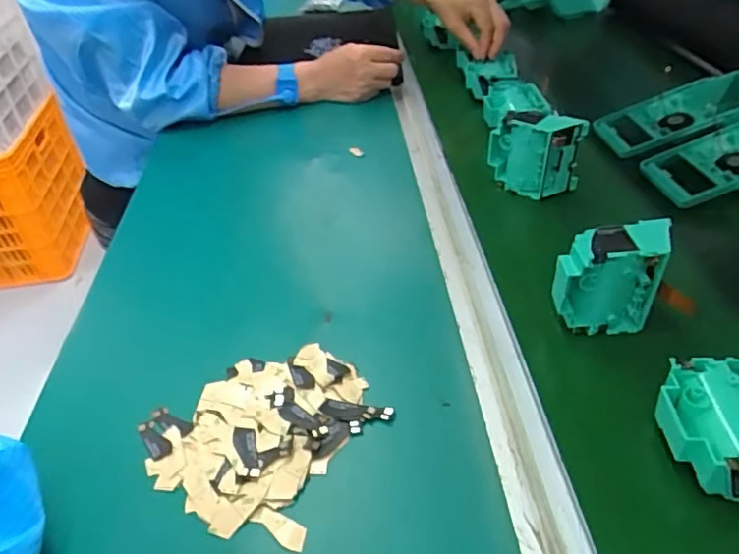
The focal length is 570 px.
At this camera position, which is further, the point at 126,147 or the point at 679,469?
the point at 126,147

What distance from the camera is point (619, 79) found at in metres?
1.120

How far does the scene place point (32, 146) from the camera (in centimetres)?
153.6

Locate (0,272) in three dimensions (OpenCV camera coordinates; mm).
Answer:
(-1039, -12, 1592)

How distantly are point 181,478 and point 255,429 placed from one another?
51 millimetres

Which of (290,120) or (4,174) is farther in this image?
(4,174)

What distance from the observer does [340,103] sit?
2.499ft

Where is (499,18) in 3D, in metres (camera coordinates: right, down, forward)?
(0.172, -0.342, 0.746)

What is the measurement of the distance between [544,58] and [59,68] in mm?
858

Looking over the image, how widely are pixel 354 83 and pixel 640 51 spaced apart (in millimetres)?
672

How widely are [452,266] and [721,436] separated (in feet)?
0.764

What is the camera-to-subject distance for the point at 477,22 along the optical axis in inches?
29.72

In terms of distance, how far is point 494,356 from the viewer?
396 millimetres

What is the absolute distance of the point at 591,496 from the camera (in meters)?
0.367

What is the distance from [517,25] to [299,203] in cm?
75.0

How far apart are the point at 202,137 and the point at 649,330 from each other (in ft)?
1.846

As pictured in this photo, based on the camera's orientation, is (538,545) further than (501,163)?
No

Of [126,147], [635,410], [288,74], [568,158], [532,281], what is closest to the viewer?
[635,410]

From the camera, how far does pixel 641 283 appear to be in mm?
392

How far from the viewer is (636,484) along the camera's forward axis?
35.1 cm

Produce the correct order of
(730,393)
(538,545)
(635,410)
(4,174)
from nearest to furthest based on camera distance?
(538,545) < (730,393) < (635,410) < (4,174)

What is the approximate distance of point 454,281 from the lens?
1.548ft

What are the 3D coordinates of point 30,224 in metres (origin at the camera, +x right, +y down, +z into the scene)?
(-0.909, -0.141, 1.518)
